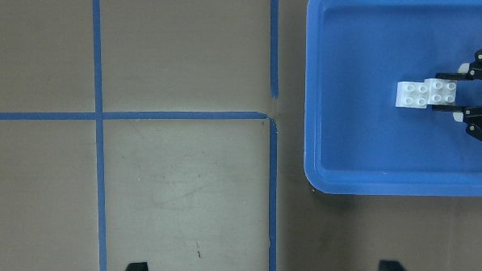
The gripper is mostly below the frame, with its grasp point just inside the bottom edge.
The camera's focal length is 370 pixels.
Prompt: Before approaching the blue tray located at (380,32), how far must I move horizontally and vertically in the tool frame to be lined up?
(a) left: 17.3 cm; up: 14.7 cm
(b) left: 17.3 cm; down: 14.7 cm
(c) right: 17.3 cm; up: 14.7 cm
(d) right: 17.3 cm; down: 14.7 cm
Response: c

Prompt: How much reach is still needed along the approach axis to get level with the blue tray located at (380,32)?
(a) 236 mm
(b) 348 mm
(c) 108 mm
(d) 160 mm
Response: b

